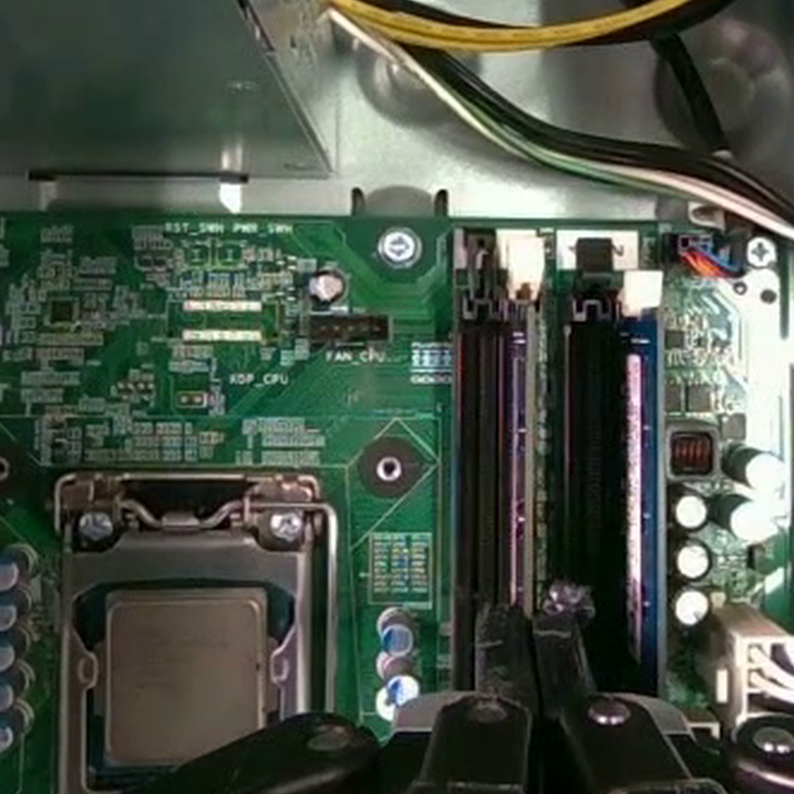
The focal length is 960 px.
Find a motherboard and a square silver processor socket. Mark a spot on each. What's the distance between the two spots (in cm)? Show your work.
Motherboard: pixel (82, 495), depth ≈ 18.0 cm
Square silver processor socket: pixel (185, 651), depth ≈ 17.7 cm
Difference in the image plane ≈ 3.5 cm
Depth difference = 18.0 - 17.7 = 0.3 cm
Distance = √(difference in the image plane² + depth difference²) = √(3.5² + 0.3²) = 3.5 cm
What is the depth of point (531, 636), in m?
0.132
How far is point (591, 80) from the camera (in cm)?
20.3
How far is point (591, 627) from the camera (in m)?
0.173
